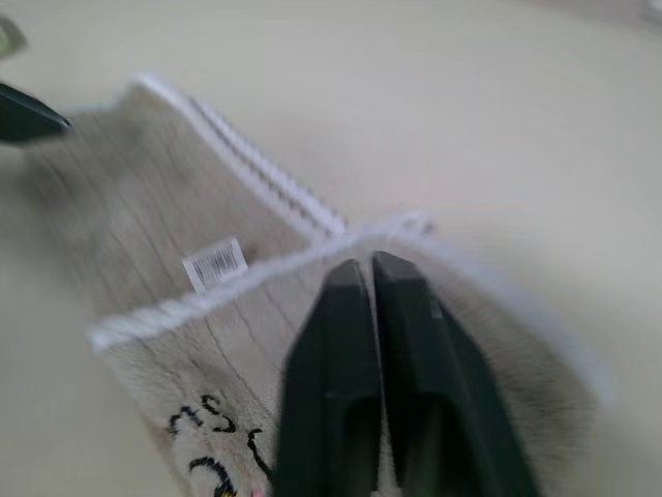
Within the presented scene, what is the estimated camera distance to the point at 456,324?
69 millimetres

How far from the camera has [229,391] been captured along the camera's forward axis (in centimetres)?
11.4

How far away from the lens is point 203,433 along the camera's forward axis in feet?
0.346

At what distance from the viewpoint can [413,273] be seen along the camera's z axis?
8.0 centimetres

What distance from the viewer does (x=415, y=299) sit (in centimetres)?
7.1

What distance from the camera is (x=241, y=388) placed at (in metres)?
0.114

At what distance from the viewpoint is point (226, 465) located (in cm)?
9.9

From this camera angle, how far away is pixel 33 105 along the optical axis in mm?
189

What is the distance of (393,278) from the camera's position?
7.7 cm
